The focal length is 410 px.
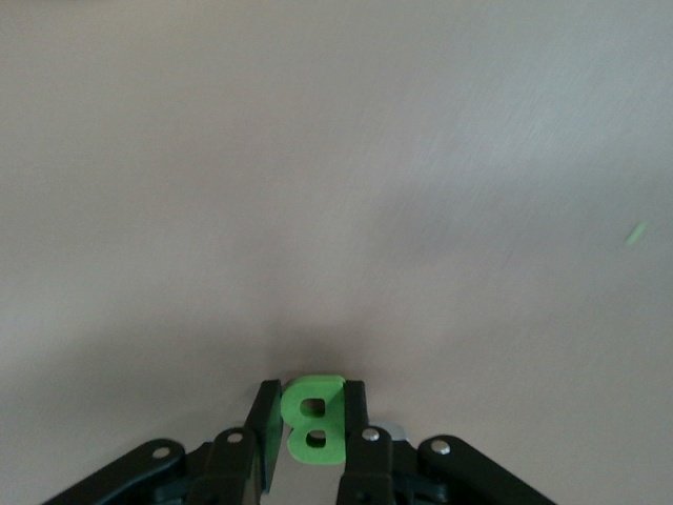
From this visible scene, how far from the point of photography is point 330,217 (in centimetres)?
16.5

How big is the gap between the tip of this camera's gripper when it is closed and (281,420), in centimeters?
1.7

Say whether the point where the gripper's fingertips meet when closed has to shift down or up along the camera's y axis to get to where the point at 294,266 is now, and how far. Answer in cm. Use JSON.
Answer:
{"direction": "up", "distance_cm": 5.5}

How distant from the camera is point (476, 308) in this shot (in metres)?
0.162

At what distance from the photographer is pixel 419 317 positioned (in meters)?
0.163

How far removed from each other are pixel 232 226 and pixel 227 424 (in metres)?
0.081

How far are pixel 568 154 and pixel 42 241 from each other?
221 mm

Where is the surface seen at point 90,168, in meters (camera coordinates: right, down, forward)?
(-0.105, -0.036, 0.171)

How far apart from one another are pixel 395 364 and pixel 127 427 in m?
0.115

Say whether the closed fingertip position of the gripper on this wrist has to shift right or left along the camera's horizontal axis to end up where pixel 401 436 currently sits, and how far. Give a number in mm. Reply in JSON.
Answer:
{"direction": "right", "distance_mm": 36}

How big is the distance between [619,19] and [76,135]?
0.747 ft

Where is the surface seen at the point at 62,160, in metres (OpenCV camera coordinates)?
(-0.118, -0.040, 0.172)

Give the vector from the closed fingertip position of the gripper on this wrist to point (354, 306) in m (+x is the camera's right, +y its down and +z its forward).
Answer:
(0.017, -0.039, 0.001)

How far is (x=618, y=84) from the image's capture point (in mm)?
160

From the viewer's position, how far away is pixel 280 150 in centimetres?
16.7

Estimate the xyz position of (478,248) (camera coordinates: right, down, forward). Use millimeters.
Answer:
(56, -2, 162)

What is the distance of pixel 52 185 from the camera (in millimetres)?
172

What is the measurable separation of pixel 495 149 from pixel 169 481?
157 mm

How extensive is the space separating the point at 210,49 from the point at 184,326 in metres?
0.116

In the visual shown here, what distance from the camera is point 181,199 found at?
0.169m

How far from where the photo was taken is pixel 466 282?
16.2 centimetres

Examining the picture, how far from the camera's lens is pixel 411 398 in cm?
16.3
